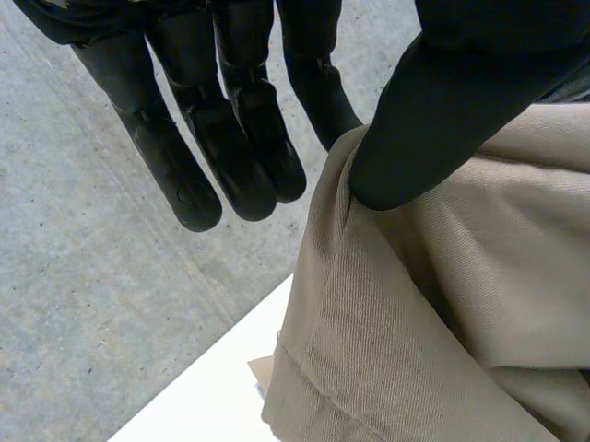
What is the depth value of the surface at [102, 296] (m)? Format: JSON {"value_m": 0.553}
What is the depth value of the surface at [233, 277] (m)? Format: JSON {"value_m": 0.664}
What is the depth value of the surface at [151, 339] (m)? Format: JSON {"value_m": 0.582}
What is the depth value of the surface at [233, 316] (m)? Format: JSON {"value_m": 0.656}
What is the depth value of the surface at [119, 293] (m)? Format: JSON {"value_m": 0.565}
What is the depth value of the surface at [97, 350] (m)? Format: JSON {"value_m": 0.541}
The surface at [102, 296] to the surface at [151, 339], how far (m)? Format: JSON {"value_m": 0.103}
